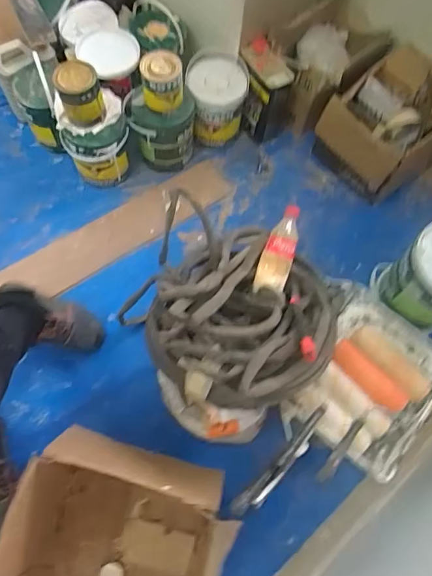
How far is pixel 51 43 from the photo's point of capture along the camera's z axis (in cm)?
124.6

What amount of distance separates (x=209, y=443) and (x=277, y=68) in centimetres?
105.9

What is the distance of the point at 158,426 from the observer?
3.746 feet

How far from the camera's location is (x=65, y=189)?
1.371 m

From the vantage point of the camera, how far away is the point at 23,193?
136.1 centimetres

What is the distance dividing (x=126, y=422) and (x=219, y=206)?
66.8 centimetres

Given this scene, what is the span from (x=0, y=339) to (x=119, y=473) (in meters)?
0.321

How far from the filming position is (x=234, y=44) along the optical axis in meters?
1.275

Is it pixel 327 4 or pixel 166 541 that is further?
pixel 327 4

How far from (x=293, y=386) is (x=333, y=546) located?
1.629 feet

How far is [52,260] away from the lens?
127.5cm

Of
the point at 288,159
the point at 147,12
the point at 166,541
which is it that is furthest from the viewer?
the point at 288,159

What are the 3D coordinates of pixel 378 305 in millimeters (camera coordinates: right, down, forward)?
(361, 39, 1016)

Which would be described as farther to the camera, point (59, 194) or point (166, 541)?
point (59, 194)

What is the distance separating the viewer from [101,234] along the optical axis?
4.256 feet

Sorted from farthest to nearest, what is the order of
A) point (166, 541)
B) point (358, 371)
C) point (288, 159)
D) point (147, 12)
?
point (288, 159) → point (147, 12) → point (166, 541) → point (358, 371)

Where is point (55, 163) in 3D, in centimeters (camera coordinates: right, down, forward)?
(-49.2, -38.3, 139.5)

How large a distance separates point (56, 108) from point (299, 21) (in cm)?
77.2

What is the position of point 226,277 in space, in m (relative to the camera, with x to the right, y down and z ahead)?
(0.020, -0.021, 0.880)

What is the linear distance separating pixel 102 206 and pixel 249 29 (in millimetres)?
650

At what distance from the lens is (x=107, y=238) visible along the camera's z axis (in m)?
1.295

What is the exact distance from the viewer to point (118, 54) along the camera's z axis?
1.243 metres

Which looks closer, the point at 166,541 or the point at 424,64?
the point at 166,541
